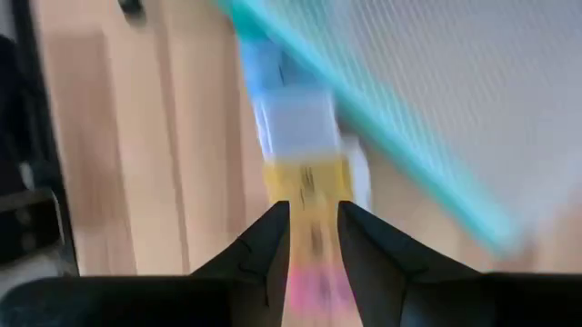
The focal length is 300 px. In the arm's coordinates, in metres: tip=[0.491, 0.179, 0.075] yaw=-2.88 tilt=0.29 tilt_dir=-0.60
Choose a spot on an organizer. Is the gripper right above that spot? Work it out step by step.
Organizer: at (305, 183)
Where the gripper would land: (328, 188)
Error right in the image ≈ -0.013 m
Error up in the image ≈ 0.002 m
Image right, in the arm's axes = (cos(yaw), sin(yaw)) = (cos(-2.88), sin(-2.88)) = (-0.966, -0.259)
Image up, in the arm's axes = (-sin(yaw), cos(yaw)) = (0.259, -0.966)
Move = error right × image right + error up × image up = -0.013 × (-0.966, -0.259) + 0.002 × (0.259, -0.966) = (0.013, 0.001) m
New position = tip + move = (0.491, 0.179) + (0.013, 0.001) = (0.504, 0.180) m
Distance to move = √(0.013² + 0.001²) = 0.013 m
Lined up (within 0.02 m)? 0.013 < 0.02, so yes
